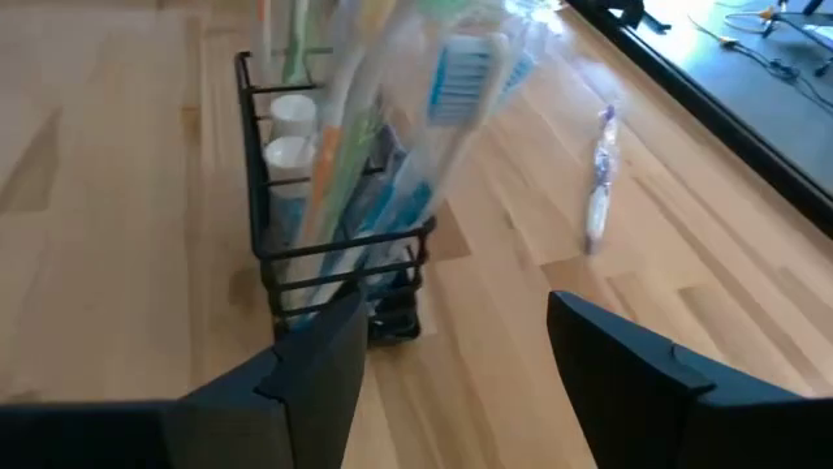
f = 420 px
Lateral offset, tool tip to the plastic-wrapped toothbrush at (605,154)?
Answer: I'd say 15.6 centimeters to the right.
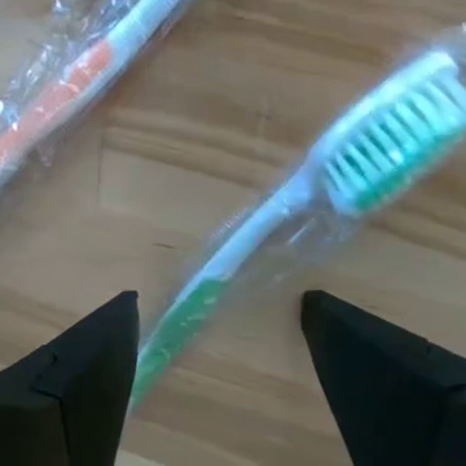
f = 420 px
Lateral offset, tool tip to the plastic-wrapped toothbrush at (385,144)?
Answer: I'd say 2.6 centimeters to the right.
